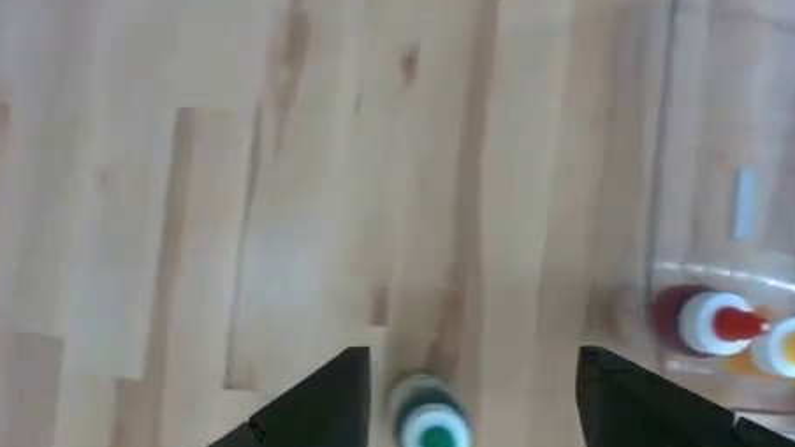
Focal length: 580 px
Operator: From the viewpoint of someone facing the lens, which side is the green bottle at <431, 425> on when compared to the red cap at <737, 326>, right or left? Return JSON.
Robot: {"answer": "right"}
Operator: Suppose the robot is aiming for the red cap at <737, 326> but is positioned above the green bottle at <431, 425> by mistake. To fix this, should it move right or left? Return JSON.
Robot: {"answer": "right"}
